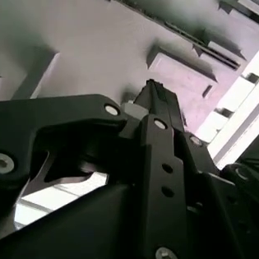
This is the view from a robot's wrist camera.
Could you estimate how far pixel (81, 193) is from the camera? [cm] 36.1 centimetres.
how far away is pixel (145, 81) from the camera in this shot
[cm] 27.5 centimetres.
The grey holder at pixel (60, 17) is it farther from camera than pixel (2, 146)? (Y/N) Y.
Quick one: pixel (46, 228) or pixel (20, 79), which is farther out from the camera? Pixel (20, 79).
